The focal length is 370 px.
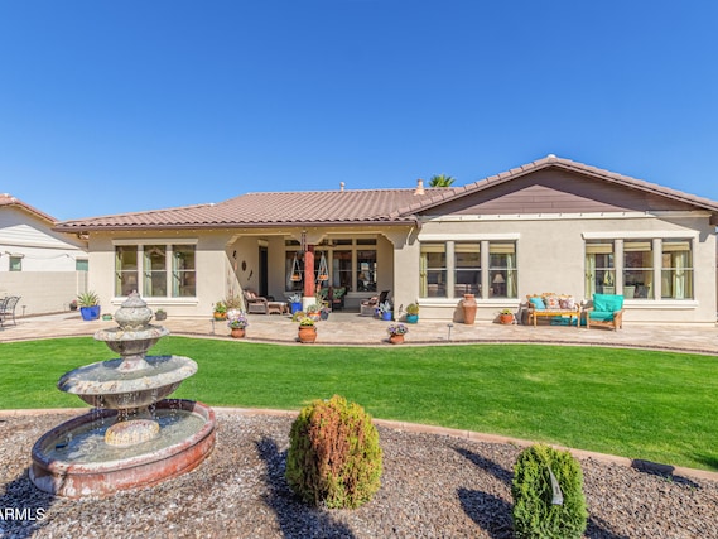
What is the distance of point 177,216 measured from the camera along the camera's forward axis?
1387 cm

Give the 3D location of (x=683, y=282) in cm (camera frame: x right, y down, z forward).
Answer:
(1022, 39, 1178)

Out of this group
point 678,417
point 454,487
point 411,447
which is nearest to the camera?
point 454,487

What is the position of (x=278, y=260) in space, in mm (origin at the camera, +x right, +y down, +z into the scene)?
(-3756, -415, 17369)

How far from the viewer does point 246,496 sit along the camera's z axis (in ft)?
10.1

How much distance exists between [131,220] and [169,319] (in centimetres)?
378

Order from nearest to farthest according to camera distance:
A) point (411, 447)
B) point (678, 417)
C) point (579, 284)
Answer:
point (411, 447), point (678, 417), point (579, 284)

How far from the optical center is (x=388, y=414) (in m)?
4.86

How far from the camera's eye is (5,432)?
4404 millimetres

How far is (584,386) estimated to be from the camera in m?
6.03

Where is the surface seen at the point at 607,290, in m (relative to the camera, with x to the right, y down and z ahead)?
(8.07, 0.69, 12.12)

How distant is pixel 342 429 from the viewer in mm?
2943

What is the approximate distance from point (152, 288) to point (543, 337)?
13.1 metres

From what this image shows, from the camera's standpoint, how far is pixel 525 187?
12375mm

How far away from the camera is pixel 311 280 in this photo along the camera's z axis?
1315 cm

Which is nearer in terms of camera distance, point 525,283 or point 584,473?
point 584,473

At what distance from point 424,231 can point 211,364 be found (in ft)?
26.7

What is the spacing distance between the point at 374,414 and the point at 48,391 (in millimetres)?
5127

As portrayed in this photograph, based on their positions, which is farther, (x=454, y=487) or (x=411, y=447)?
(x=411, y=447)

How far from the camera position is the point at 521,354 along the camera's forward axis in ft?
27.0

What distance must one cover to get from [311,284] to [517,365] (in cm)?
766

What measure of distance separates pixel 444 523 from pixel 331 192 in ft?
60.6

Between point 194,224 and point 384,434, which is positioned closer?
point 384,434
